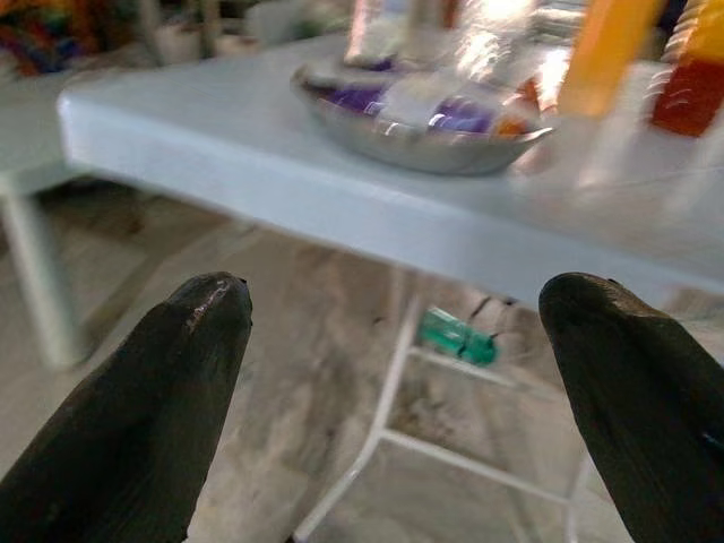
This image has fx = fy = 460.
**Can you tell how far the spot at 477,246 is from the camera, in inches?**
approximately 9.3 in

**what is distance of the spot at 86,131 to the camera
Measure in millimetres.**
approximately 296 mm

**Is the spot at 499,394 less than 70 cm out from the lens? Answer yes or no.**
no

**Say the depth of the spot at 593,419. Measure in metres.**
approximately 0.080 m

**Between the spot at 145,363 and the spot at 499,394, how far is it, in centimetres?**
approximately 108.7 cm

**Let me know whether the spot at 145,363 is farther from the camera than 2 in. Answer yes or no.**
yes

